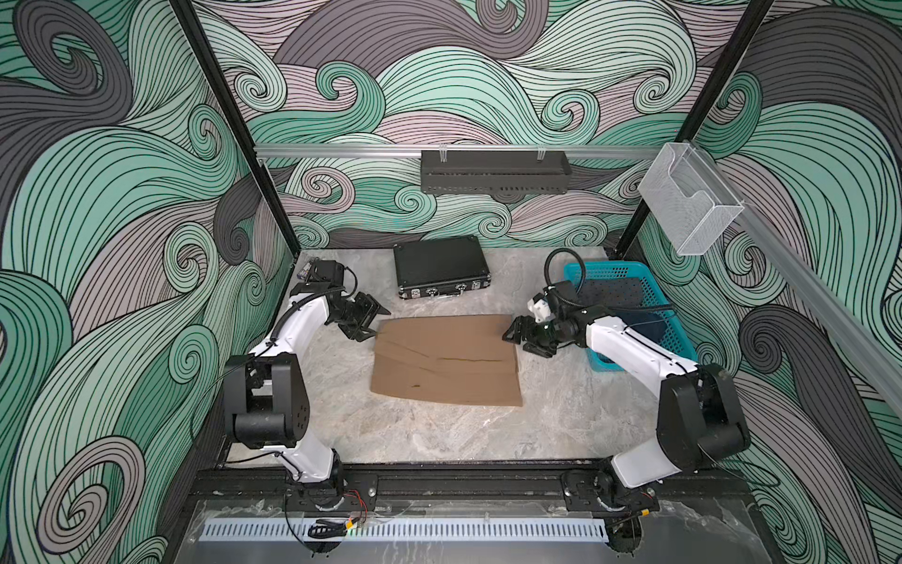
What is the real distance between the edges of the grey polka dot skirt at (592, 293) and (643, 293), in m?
0.149
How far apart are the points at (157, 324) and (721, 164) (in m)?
1.312
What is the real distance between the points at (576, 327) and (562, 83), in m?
0.616
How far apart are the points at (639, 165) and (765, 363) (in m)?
0.606
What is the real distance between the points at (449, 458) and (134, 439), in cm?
62.0
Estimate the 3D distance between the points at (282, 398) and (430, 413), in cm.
48.5
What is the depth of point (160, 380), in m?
0.690
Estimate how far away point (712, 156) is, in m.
0.865
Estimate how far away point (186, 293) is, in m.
0.760
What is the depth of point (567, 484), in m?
0.753
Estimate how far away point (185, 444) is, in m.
0.748
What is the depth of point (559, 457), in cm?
80.5
